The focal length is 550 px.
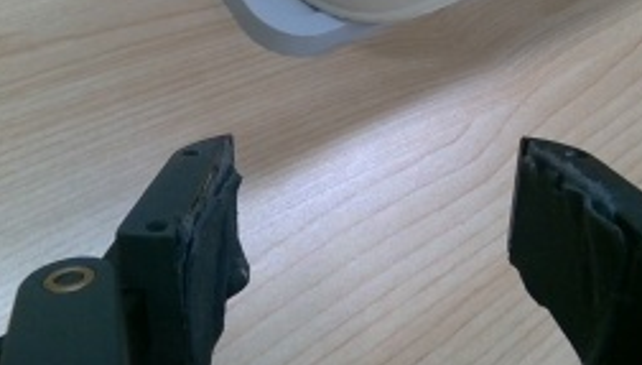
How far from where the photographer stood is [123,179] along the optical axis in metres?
0.168

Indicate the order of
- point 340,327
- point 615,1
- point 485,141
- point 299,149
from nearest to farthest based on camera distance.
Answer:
1. point 340,327
2. point 299,149
3. point 485,141
4. point 615,1

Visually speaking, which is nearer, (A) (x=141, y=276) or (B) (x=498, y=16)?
(A) (x=141, y=276)

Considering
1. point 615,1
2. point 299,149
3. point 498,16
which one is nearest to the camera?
point 299,149

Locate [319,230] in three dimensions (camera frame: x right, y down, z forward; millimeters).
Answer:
(0, 15, 179)

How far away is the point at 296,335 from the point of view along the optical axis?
0.164 m

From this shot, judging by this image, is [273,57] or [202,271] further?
[273,57]

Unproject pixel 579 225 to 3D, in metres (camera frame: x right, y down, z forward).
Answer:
(0.038, 0.006, 0.082)

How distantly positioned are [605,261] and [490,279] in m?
0.116

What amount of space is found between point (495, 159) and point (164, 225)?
161 millimetres

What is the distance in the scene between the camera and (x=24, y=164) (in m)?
0.162

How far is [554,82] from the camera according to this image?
23.3cm

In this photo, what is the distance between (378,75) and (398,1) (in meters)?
0.032

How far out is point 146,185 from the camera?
0.170 m

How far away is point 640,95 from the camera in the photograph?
0.803 feet

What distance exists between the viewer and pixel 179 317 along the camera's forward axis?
0.074m

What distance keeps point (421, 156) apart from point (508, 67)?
0.210 feet

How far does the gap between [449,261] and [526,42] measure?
11.2 centimetres

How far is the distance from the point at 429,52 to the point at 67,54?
13.4cm

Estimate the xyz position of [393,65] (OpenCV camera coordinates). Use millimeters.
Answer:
(28, -46, 214)

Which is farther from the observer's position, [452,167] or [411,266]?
[452,167]

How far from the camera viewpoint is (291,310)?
166mm

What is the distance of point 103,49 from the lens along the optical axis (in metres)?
0.184
